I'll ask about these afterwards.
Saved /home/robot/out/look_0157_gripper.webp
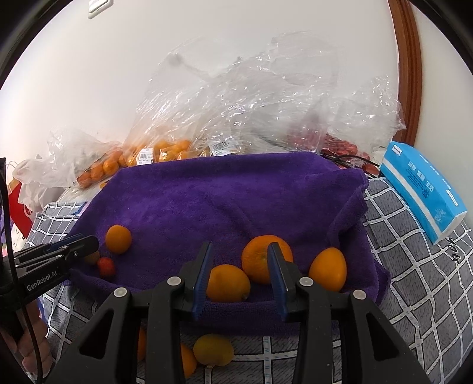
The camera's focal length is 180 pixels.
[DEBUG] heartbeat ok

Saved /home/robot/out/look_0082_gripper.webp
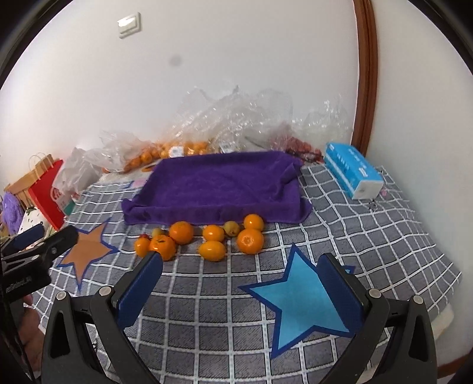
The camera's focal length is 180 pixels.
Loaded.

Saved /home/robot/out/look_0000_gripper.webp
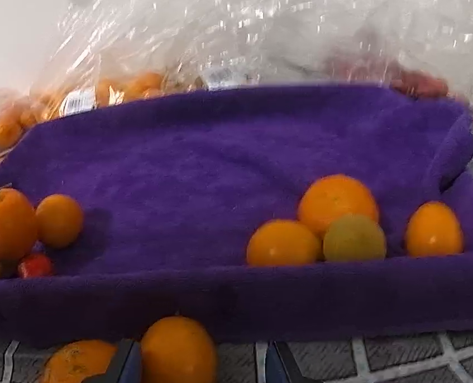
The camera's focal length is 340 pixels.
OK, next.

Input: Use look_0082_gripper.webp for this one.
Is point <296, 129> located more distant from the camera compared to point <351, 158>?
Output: yep
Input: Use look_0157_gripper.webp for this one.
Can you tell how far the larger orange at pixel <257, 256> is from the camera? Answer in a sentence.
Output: The distance from the camera to the larger orange at pixel <257, 256> comes out to 13.0 centimetres.
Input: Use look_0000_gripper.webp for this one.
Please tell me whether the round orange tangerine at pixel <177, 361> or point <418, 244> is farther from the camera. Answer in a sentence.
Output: When the round orange tangerine at pixel <177, 361> and point <418, 244> are compared by camera distance, the farther is point <418, 244>.
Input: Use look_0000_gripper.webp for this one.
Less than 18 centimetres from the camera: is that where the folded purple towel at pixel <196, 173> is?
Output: nope
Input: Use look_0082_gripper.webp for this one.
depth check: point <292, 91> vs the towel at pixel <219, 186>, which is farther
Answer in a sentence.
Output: Of point <292, 91> and the towel at pixel <219, 186>, the one sitting further away is point <292, 91>.
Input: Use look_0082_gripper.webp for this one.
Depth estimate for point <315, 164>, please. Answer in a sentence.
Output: Seen from the camera, point <315, 164> lies at a depth of 44.8 centimetres.
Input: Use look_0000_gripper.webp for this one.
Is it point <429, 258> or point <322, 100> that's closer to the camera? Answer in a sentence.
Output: When point <429, 258> and point <322, 100> are compared by distance to the camera, the closer is point <429, 258>.
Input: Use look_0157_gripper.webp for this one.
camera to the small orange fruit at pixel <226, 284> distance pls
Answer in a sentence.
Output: The small orange fruit at pixel <226, 284> lies at roughly 11.8 centimetres from the camera.
